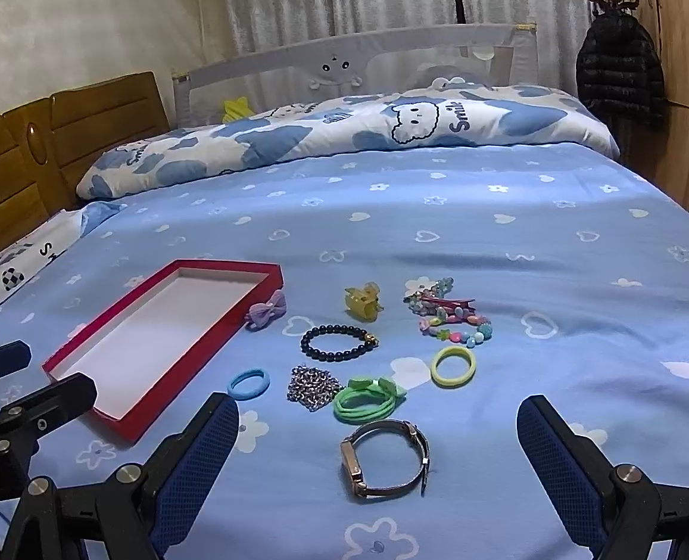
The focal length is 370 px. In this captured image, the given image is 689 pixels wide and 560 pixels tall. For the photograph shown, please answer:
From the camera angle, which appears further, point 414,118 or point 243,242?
point 414,118

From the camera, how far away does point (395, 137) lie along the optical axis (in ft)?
3.509

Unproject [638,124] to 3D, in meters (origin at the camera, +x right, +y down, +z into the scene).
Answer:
(1.760, -0.983, 1.546)

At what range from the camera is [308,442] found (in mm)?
247

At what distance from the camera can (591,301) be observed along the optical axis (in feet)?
1.063

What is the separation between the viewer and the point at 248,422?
0.271 m

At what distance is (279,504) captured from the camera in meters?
0.202

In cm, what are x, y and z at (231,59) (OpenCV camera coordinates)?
(-62.2, -117.1, 163.1)

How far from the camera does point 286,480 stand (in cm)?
22.0

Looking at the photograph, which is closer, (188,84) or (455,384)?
(455,384)

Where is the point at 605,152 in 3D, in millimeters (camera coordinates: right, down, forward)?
(853, -437, 937)

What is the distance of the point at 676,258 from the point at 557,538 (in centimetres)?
42.5

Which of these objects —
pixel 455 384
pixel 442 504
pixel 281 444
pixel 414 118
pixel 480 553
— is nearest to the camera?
pixel 480 553

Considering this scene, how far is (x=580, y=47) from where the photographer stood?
1.628 metres

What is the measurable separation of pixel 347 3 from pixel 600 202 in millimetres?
2167

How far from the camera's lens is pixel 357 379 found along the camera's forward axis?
10.65 inches

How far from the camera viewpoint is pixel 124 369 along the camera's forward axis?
36.0 centimetres

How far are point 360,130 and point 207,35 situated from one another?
1997 mm

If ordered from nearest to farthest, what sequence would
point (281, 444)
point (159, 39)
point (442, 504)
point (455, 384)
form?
point (442, 504)
point (281, 444)
point (455, 384)
point (159, 39)

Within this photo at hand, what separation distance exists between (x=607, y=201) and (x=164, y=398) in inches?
29.37

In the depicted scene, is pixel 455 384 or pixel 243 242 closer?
pixel 455 384

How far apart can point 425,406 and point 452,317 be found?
4.76 inches

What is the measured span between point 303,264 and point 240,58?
1671 mm
